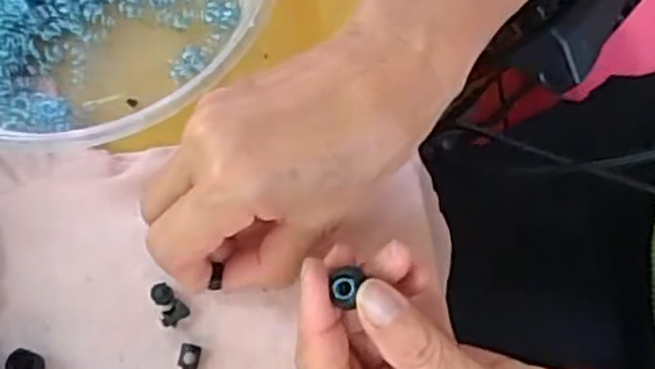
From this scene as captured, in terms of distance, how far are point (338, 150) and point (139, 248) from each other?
0.372ft

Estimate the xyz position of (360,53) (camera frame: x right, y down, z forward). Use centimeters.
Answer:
(1.2, -4.8, 28.0)

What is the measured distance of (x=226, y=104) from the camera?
0.271 meters

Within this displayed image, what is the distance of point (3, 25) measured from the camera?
0.344 meters

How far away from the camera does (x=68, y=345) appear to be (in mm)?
324

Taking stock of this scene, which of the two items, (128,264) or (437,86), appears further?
(128,264)

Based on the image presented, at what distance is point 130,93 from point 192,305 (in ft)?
0.343

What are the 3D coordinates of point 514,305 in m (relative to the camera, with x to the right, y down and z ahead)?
(0.115, 0.075, 0.475)

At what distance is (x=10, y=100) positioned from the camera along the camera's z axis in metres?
0.338

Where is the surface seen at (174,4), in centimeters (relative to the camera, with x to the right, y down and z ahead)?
(-7.4, -8.7, 36.1)

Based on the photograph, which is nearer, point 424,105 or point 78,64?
point 424,105

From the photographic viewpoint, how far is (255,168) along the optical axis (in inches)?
10.35

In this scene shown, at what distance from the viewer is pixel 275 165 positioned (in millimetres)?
266

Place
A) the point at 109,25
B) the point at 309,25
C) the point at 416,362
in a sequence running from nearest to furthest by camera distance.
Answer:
the point at 416,362
the point at 109,25
the point at 309,25

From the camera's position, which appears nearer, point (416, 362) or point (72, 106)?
point (416, 362)

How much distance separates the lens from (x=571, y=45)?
33.5 cm

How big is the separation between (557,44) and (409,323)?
146mm

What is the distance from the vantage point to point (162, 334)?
0.325 meters

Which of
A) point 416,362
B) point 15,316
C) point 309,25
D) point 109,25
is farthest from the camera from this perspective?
point 309,25

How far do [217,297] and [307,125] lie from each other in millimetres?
102

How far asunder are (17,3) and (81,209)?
0.103 m

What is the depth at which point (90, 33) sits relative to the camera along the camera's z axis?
0.356 meters

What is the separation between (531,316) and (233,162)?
0.281m
